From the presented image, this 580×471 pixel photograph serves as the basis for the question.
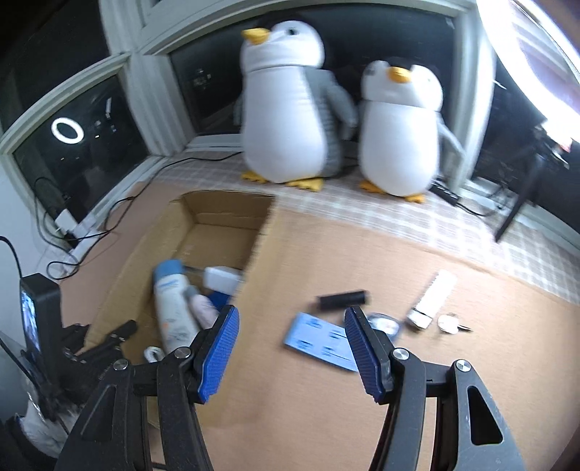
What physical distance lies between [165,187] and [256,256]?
1.277ft

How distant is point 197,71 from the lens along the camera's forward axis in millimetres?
393

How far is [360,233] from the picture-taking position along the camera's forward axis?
28.2 centimetres

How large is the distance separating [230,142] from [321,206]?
13.32 inches

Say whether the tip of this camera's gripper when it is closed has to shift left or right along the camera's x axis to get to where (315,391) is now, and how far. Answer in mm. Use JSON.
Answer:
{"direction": "right", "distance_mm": 21}

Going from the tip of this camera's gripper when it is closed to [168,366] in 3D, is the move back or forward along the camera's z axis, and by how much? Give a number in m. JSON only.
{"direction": "back", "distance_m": 0.066}

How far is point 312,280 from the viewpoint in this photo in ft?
0.82

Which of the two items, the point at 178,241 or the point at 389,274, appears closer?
the point at 389,274

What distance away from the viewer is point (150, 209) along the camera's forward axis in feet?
1.31

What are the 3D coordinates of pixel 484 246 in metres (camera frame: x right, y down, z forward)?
(0.283, -0.007, 0.238)

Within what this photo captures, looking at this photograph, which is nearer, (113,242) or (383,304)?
(383,304)

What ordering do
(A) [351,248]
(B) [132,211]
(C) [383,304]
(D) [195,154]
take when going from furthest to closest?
(D) [195,154], (B) [132,211], (A) [351,248], (C) [383,304]

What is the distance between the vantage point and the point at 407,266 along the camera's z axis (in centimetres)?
24.2

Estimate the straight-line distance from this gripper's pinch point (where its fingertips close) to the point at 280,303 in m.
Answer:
0.11

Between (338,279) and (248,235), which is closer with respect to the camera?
(338,279)

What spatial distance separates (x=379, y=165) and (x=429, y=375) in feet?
0.94

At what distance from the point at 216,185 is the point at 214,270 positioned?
0.24 m

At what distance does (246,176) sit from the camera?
0.40 metres

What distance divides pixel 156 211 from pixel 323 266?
13.94 inches

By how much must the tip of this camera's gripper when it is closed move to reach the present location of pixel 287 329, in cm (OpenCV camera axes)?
(-0.5, 4.3, 9.0)

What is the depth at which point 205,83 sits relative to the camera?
453 mm

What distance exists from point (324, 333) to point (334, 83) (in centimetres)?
33.1

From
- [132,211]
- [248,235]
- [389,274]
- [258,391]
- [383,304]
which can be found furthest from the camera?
[132,211]

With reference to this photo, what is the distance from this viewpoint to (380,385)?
0.06 meters

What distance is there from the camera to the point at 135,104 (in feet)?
1.33

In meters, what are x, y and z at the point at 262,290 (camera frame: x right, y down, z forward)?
(-0.031, 0.041, 0.233)

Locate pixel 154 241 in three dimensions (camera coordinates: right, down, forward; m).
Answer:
(-0.187, -0.014, 0.266)
